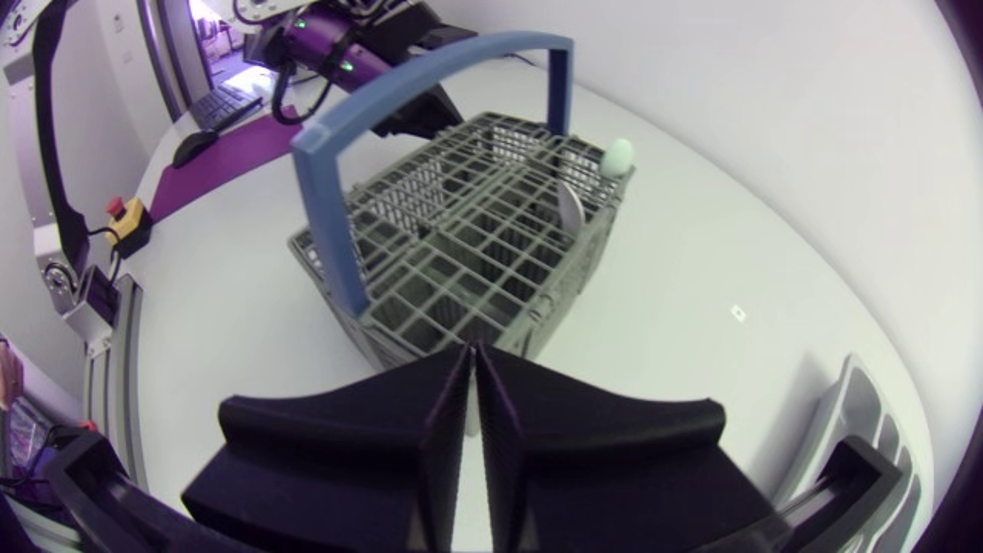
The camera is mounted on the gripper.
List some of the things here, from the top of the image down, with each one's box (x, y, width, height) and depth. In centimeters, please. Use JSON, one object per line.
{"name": "black keyboard", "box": [190, 84, 71, 48], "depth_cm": 68.7}
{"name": "purple mat", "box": [151, 115, 150, 106], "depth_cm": 53.5}
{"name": "black computer mouse", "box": [172, 131, 48, 36], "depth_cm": 53.1}

